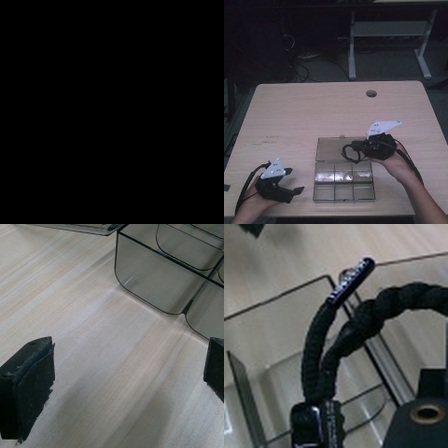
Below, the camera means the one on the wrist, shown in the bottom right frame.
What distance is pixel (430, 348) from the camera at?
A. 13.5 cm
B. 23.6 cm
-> B
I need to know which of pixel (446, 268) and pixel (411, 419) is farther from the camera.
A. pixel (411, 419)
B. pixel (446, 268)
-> B
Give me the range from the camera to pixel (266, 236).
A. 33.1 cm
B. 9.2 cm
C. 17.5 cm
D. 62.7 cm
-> A
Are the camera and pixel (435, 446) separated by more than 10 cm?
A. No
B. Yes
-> A
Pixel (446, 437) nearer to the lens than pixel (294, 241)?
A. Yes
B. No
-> A
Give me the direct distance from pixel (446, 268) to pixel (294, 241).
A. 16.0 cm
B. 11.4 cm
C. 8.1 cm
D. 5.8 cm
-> B
